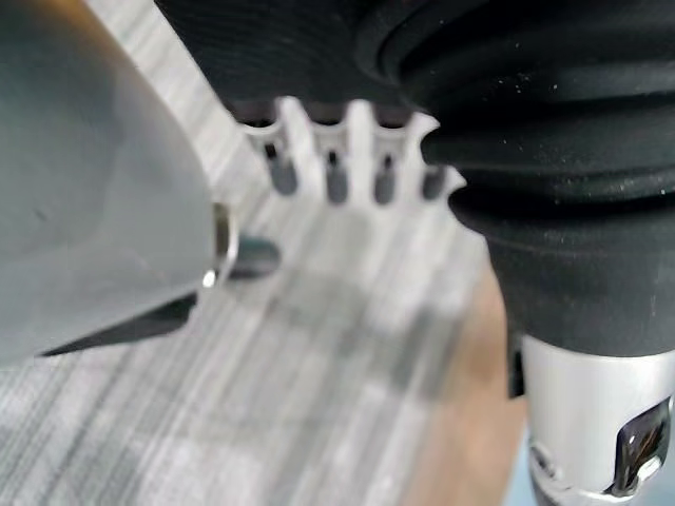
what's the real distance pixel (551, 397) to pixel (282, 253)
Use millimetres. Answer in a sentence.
My estimate is 417 mm.
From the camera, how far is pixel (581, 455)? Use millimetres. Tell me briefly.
Close to 75 mm.
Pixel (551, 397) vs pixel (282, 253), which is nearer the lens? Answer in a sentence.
The closer one is pixel (551, 397).
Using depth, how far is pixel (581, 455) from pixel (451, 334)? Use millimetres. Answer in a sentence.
I get 463 mm.
